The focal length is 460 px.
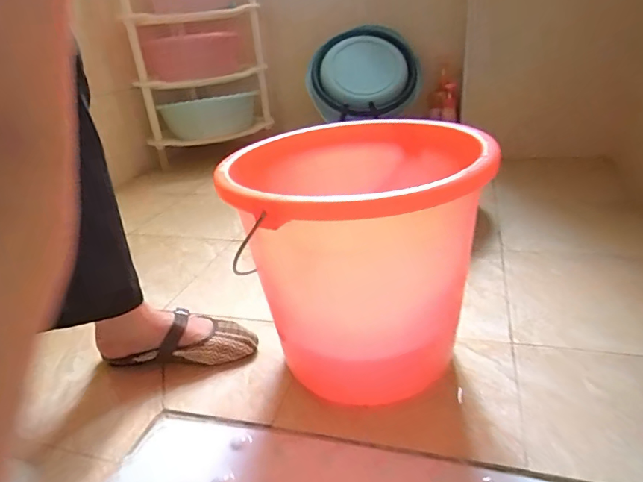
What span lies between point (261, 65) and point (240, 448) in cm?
144.5

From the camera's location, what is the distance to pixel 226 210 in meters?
1.274

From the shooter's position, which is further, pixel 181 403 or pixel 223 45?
pixel 223 45

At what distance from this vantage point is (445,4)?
1.557 metres

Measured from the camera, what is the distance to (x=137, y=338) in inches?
25.79

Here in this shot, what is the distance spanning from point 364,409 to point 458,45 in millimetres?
1276

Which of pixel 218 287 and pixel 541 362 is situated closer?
pixel 541 362

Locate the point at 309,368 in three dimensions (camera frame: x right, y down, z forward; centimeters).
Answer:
(-1.5, 16.0, 56.7)

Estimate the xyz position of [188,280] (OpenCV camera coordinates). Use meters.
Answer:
(-0.273, 0.083, 0.929)

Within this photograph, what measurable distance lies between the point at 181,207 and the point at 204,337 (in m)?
0.717

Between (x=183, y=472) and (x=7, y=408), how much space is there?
1.005 feet

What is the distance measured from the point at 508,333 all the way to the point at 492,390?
127mm

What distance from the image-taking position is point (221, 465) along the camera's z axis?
53.3 centimetres

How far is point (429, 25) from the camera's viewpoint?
5.371 feet

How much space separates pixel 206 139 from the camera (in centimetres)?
169.8

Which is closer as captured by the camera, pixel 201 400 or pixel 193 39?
pixel 201 400

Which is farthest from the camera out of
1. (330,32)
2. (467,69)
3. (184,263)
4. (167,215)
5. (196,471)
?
(330,32)

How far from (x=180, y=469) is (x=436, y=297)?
366mm

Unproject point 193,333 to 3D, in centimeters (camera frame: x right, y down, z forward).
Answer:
(-19.3, 13.9, 68.0)

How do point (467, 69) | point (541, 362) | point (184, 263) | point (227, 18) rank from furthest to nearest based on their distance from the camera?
1. point (227, 18)
2. point (467, 69)
3. point (184, 263)
4. point (541, 362)

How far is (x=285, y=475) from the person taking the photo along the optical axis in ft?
1.692

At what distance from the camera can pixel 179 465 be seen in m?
0.539

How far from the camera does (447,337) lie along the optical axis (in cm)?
57.2
